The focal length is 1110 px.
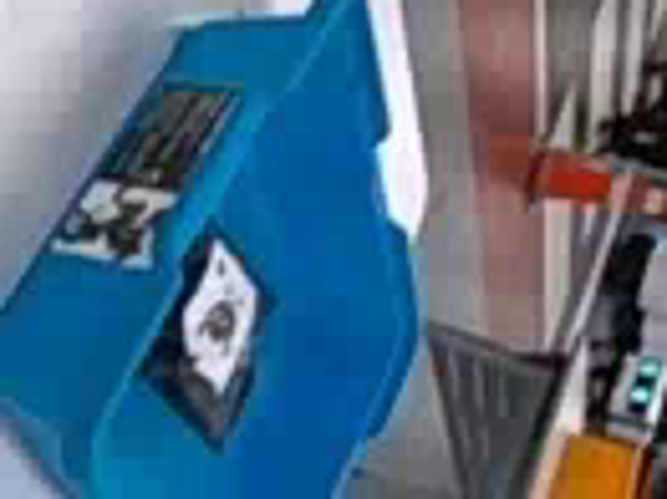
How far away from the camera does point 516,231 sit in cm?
563.7

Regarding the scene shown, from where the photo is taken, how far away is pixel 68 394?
0.380m

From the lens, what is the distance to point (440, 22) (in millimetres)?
3585

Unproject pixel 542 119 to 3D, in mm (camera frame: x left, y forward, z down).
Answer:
(-1042, 5476, -657)

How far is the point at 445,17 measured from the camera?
3.646 m

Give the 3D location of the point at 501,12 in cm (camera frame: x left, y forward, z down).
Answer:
(-65.1, 422.1, -92.5)

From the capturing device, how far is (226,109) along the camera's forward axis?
436 mm

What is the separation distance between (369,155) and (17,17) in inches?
8.59

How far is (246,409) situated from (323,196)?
0.545 feet

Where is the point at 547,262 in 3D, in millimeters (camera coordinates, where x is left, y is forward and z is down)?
(-1272, 6586, 66)

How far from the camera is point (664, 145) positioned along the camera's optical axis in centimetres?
699.3

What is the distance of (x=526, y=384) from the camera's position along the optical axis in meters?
2.457

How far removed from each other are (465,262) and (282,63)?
4.451 m

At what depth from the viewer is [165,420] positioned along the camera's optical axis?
1.901 feet

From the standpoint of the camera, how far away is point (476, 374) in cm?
248.7

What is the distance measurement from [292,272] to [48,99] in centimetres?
27.1

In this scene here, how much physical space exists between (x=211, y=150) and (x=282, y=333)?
0.305 meters
